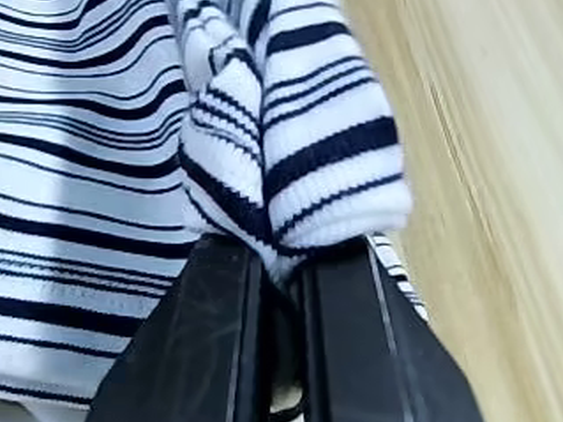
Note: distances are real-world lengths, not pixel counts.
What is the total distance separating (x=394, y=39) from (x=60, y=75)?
151 mm

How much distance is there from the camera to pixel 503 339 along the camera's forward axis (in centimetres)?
17.1

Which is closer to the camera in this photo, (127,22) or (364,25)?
(127,22)

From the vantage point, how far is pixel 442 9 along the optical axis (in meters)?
0.274

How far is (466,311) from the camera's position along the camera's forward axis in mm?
172

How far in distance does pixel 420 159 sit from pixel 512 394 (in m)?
0.088

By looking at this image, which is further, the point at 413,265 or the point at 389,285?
the point at 413,265

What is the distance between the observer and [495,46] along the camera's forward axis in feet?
0.890

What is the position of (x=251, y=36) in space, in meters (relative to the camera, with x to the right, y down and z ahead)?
(-0.005, -0.030, 0.090)

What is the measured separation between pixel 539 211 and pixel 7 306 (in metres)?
0.187

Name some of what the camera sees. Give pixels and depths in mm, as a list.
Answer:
- cloth (260,85): 82 mm

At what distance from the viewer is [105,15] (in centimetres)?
15.9

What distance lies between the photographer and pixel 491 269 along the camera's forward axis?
185 mm

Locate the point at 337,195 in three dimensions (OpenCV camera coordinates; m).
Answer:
(0.008, -0.002, 0.072)

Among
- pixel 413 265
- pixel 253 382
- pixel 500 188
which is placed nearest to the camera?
pixel 253 382

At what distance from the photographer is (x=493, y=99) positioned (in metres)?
0.244

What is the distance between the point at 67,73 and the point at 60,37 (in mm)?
16

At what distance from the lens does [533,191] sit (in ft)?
0.710
